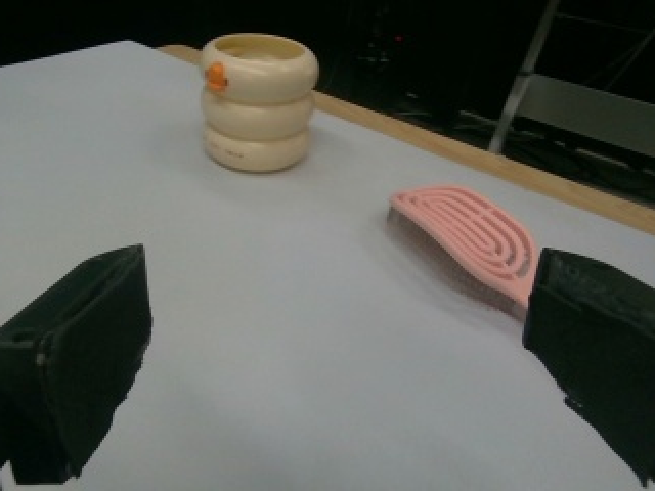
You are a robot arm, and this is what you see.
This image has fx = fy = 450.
The width across the cup works out to 98 millimetres.
From the viewpoint of this photo, the brush is 302 millimetres away.
In the real scene, the brush @ [473, 240] and the cup @ [260, 103] are separated by 197 millimetres, point to point.
